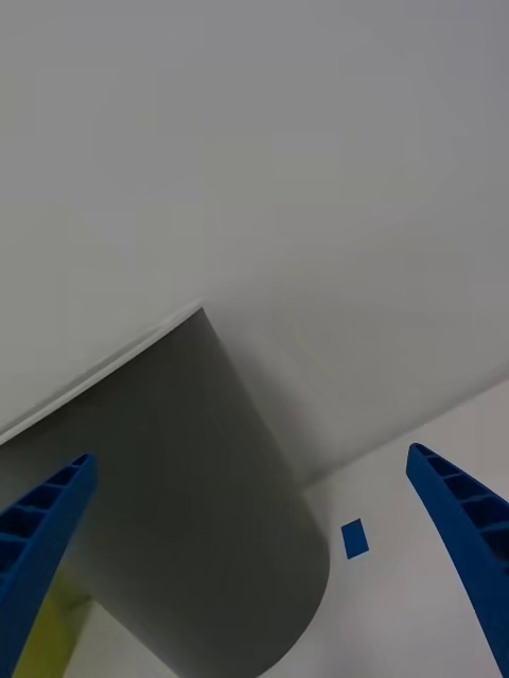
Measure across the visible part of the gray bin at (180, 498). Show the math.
Actual span ≈ 15.8 cm
Edge pixels: (87, 589), (281, 458)
Span in the image = √((281 − 87)² + (589 − 458)²) = 234 px
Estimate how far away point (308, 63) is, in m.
0.35
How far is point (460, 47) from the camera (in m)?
0.35
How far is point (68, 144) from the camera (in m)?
0.39
